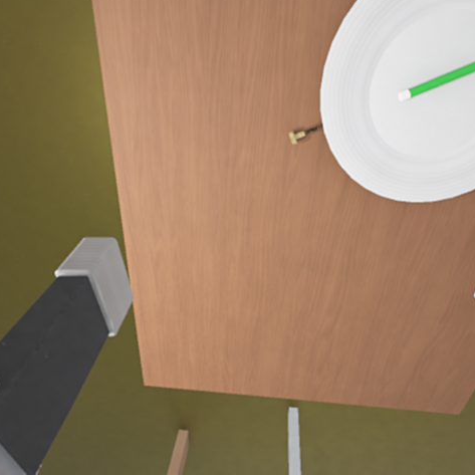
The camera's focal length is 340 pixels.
remaining gripper advance to the plate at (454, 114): 0.30 m
remaining gripper advance to the pen: 0.29 m
remaining gripper advance to the bolt: 0.30 m
remaining gripper advance to pixel (280, 38): 0.31 m
remaining gripper advance to pixel (137, 144): 0.31 m
remaining gripper advance to pixel (334, 115): 0.29 m
L/R offset from the gripper to the plate: 0.19 m right
